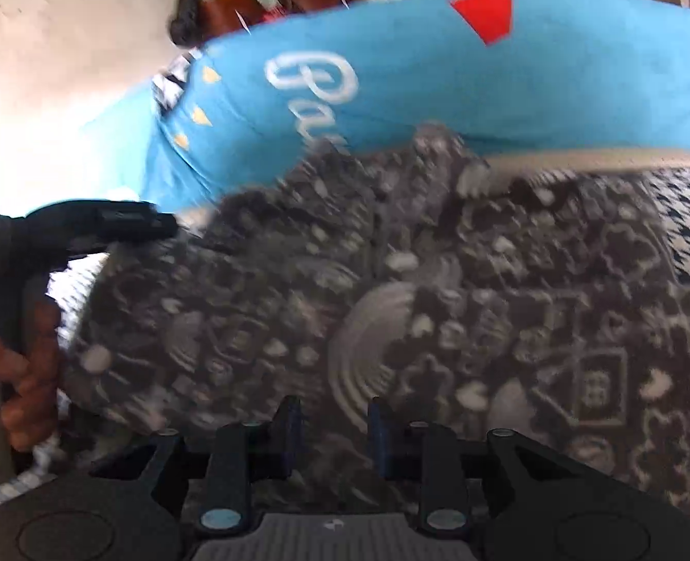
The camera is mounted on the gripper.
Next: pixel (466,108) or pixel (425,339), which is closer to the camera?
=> pixel (425,339)
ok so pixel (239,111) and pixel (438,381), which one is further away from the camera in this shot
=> pixel (239,111)
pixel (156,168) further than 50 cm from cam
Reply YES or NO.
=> NO.
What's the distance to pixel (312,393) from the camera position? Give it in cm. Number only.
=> 17.7
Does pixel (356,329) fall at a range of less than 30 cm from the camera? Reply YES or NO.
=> YES.
